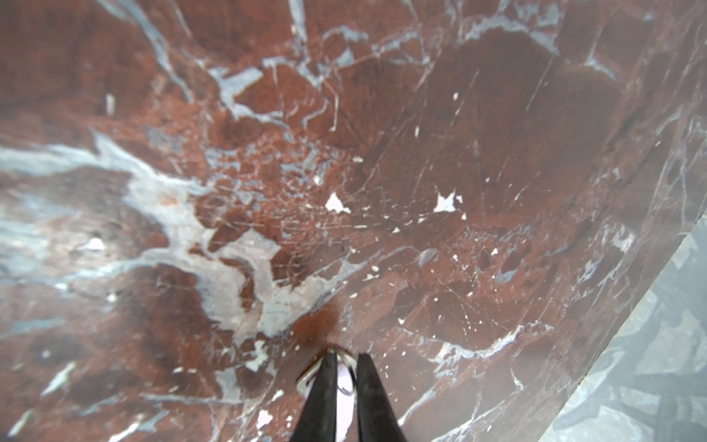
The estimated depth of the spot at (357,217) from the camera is 8.7 cm.
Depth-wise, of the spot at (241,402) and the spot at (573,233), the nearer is the spot at (241,402).
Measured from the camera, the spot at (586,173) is 14.5 cm away.
